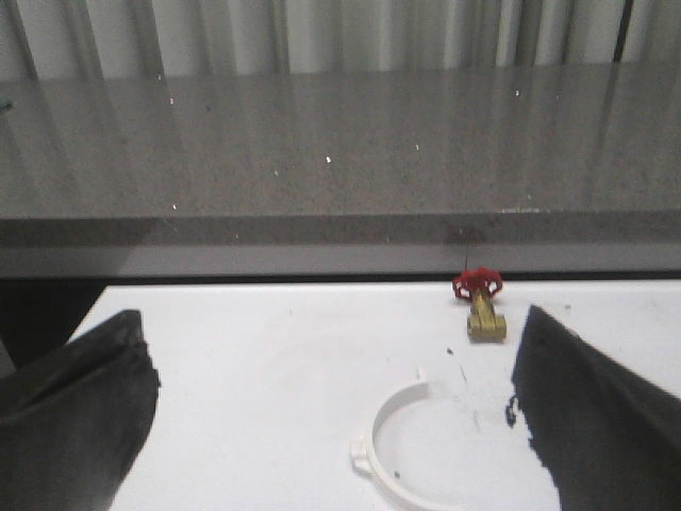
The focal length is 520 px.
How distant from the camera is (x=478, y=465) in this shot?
15.77 inches

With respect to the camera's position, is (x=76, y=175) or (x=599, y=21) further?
(x=599, y=21)

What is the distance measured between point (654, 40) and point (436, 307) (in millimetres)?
865

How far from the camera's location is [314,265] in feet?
1.984

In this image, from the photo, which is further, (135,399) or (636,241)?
(636,241)

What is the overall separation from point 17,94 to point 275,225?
2.681 ft

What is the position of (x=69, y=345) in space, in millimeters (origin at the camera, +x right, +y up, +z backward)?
(-43, -18, -84)

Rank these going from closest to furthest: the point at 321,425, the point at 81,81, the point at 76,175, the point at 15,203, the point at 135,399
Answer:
the point at 135,399 < the point at 321,425 < the point at 15,203 < the point at 76,175 < the point at 81,81

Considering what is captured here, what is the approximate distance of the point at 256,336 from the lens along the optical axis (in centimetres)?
53.7

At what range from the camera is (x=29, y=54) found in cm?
117.1

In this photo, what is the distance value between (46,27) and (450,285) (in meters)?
1.024

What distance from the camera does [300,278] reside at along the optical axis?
2.024 feet

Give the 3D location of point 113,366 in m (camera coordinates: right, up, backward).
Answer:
(-0.038, -0.023, -0.088)

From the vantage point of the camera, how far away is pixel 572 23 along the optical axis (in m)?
1.067

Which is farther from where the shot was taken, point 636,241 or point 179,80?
point 179,80

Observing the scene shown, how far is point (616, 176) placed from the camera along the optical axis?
600mm

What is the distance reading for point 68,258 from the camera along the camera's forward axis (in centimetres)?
61.3

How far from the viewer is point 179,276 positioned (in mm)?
622

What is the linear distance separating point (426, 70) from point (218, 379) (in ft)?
2.673

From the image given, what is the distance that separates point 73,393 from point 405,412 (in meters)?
0.405

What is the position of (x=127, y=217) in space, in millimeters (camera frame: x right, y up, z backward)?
(-235, 16, -575)

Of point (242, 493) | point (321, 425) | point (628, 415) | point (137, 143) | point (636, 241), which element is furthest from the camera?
point (137, 143)

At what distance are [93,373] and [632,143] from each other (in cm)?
74.1
